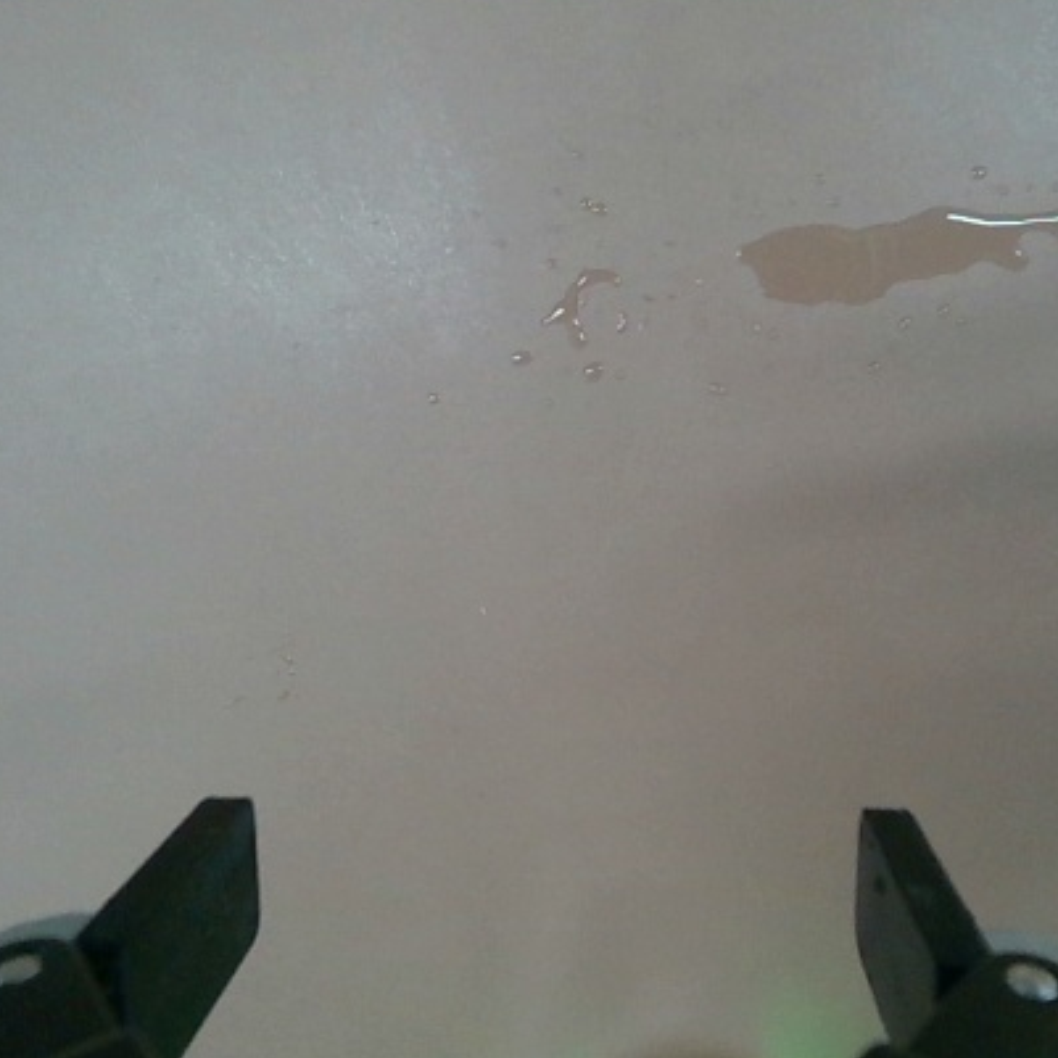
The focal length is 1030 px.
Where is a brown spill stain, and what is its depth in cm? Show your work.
Position in the image: (806, 262)
Edge pixels: (931, 209), (940, 274)
Span in the image = √((940 − 931)² + (274 − 209)²) = 66 px
Real span ≈ 3.8 cm
Distance from the camera = focal length × real span ÷ span in the image = 1030 × 3.8 ÷ 66 = 59.3 cm
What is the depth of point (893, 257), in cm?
59.1
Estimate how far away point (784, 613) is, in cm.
63.4
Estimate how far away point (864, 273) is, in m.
0.593
